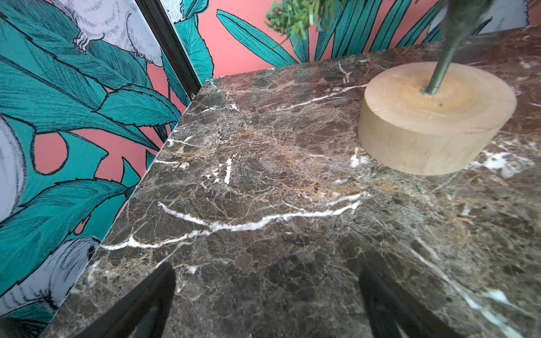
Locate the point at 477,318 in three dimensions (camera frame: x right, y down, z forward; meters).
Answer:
(0.128, 0.088, 0.115)

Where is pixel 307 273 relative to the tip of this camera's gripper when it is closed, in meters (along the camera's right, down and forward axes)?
(0.033, 0.031, 0.055)

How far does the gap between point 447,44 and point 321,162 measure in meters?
0.134

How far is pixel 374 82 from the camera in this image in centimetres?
20.3

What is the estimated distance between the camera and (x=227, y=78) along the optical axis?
0.407 metres

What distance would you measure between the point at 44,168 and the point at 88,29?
0.186 m

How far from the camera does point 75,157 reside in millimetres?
245

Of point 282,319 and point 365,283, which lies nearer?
point 365,283

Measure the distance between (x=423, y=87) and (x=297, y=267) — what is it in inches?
7.66

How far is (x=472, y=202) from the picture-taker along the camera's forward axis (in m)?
0.154

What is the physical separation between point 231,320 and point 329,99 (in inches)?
10.65

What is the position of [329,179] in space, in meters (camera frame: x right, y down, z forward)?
(0.066, 0.015, 0.198)

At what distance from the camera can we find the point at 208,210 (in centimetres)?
21.0

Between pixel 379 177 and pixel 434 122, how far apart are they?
61mm

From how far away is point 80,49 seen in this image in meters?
0.254

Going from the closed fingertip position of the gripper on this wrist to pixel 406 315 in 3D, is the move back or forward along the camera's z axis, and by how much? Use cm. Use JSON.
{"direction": "back", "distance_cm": 3.0}

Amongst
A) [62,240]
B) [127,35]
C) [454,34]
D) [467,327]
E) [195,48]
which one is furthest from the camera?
[195,48]

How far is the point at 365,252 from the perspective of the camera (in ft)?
0.492

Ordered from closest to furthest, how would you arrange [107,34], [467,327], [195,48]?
[467,327] → [107,34] → [195,48]

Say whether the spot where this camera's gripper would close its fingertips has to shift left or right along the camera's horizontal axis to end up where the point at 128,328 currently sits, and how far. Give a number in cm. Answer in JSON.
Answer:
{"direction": "left", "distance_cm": 4.8}

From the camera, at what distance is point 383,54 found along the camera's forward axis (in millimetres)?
323

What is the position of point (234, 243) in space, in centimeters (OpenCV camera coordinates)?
(-3.0, 7.0, 17.9)

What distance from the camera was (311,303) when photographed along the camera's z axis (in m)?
0.138

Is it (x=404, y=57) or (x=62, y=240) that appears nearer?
(x=62, y=240)

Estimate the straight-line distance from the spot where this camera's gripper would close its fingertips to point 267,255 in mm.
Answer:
75

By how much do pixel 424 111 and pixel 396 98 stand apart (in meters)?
0.026

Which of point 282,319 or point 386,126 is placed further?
point 386,126
